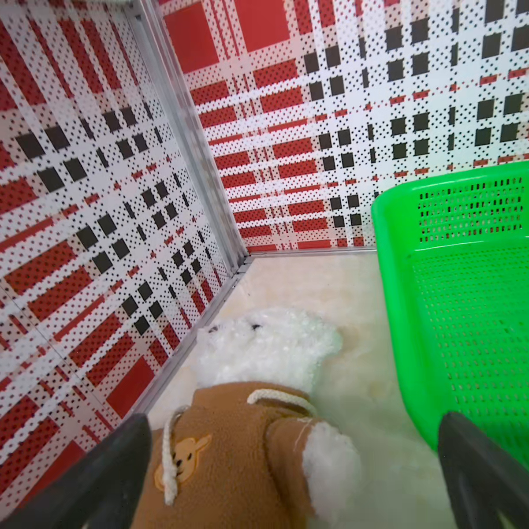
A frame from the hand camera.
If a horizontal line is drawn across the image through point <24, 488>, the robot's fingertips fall above it.
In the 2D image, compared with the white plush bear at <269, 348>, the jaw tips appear lower.
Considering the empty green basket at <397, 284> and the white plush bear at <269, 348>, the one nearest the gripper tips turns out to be the white plush bear.
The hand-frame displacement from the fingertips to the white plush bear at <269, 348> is 21 mm left, 88 mm down and 131 mm forward.
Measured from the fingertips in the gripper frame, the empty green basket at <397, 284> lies 91 mm right, 47 mm down and 162 mm forward.
